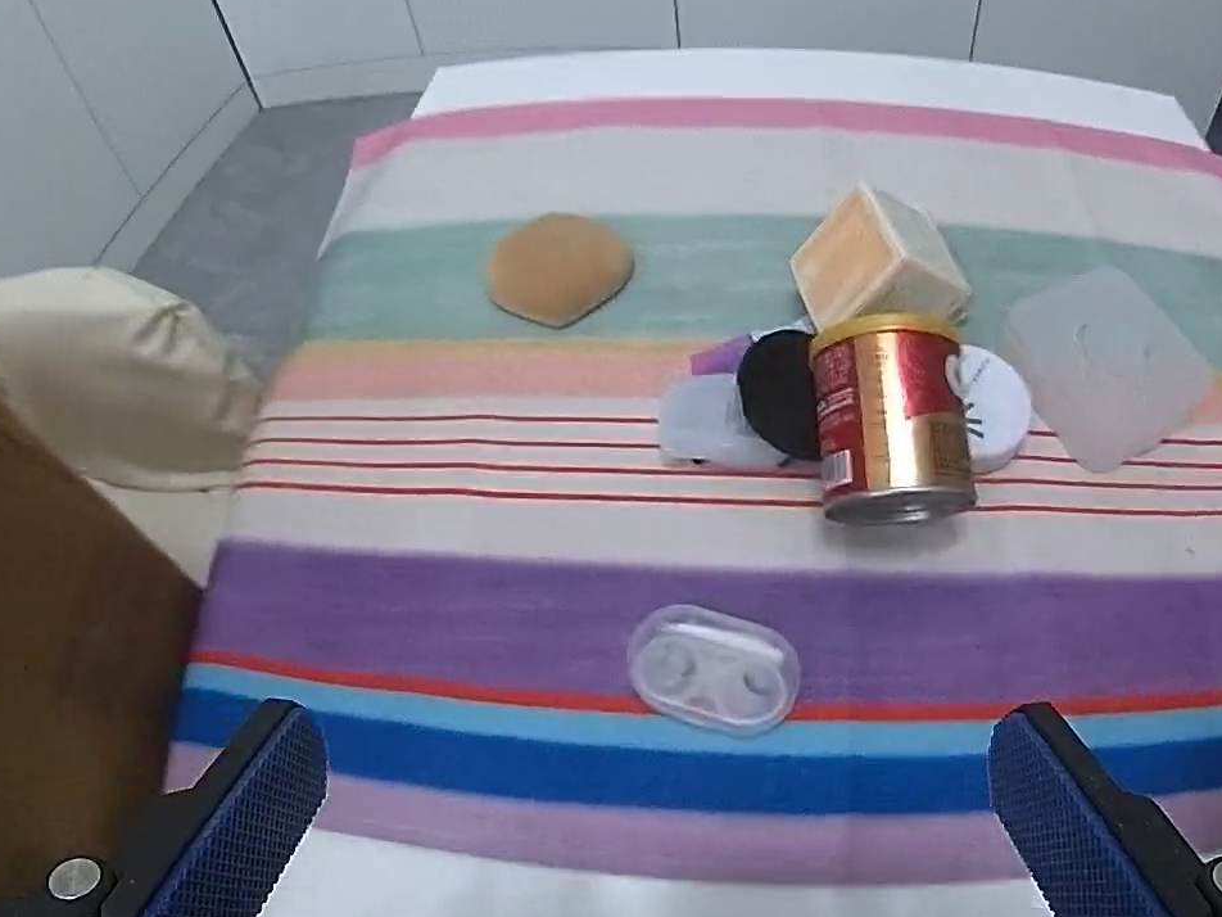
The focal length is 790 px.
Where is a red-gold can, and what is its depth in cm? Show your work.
Location: (892, 423)
Edges: (818, 424), (963, 412)
Size in the image = sqrt((963 - 818)^2 + (424 - 412)^2) = 145 px
Real size: about 4.9 cm
Distance = focal length * real size / size in the image = 790 * 4.9 / 145 = 26.7 cm
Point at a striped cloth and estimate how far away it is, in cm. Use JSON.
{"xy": [457, 510], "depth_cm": 30.7}
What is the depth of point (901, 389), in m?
0.247
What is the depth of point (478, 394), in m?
0.335
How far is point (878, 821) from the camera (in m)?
0.234
